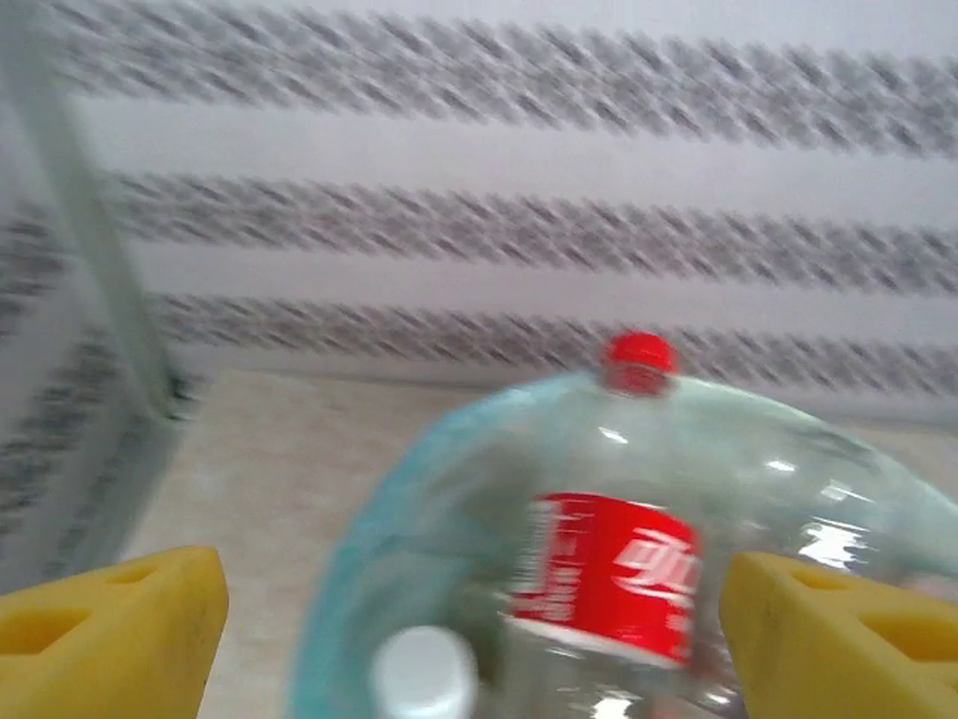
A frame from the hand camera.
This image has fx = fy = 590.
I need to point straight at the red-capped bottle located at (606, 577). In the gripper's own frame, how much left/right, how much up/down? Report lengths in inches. right by 1.7, down by 3.0
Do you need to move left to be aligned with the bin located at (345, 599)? yep
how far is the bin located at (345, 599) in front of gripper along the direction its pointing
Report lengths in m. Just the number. 0.066
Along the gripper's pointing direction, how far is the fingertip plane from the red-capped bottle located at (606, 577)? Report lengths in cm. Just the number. 7.4
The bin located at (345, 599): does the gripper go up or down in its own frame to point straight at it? down
